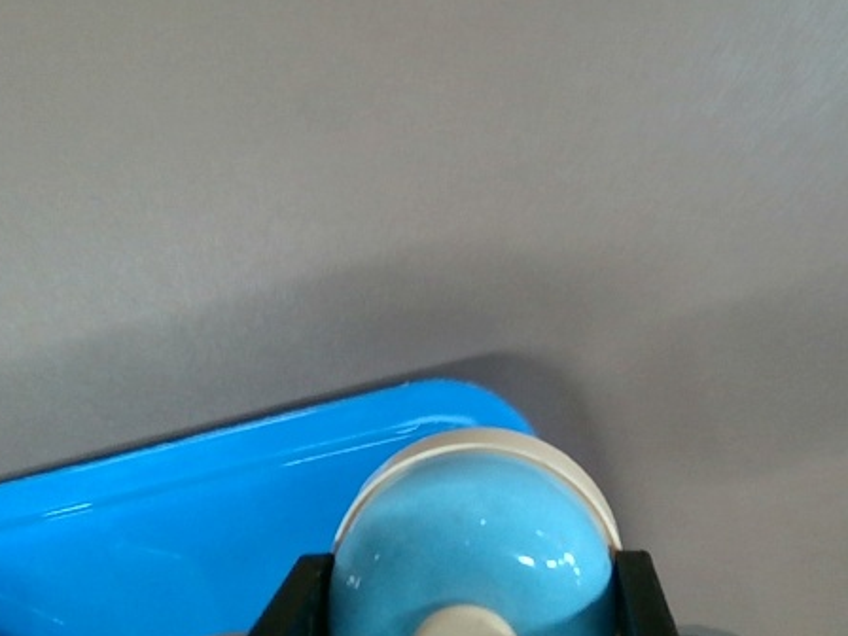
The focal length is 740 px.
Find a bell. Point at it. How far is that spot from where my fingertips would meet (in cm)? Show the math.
Where the fingertips would meet: at (472, 584), depth ≈ 16.4 cm
Bell: at (470, 587), depth ≈ 13.0 cm
Forward = object depth - fingertip depth = 13.0 - 16.4 = -3.4 cm
Right of the fingertips ≈ 0.2 cm
Down from the fingertips ≈ -1.1 cm
Straight-line distance = √(forward² + right² + down²) = √((-3.4)² + 0.2² + (-1.1)²) = 3.6 cm
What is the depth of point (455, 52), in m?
0.257
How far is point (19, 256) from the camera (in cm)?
28.8
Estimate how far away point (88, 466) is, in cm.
26.4
